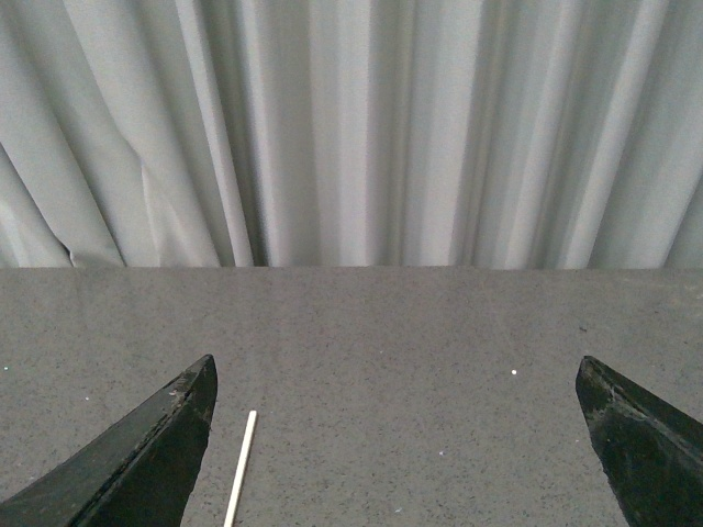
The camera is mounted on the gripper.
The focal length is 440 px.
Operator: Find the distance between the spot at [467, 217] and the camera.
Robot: About 69.9 cm
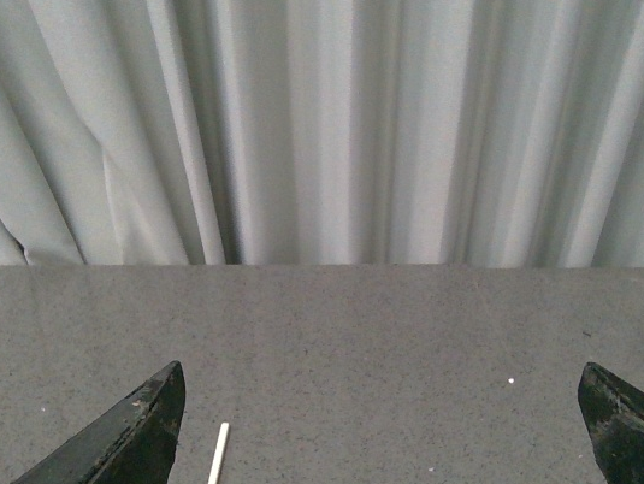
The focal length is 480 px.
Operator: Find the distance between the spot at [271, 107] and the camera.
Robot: About 62.8 cm
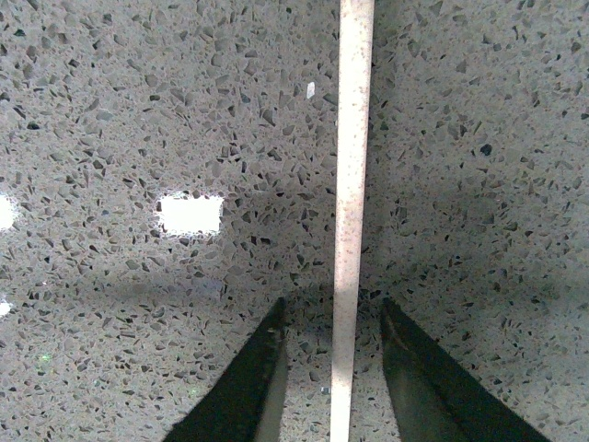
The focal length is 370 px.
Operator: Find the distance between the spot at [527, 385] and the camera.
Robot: About 11.0 cm
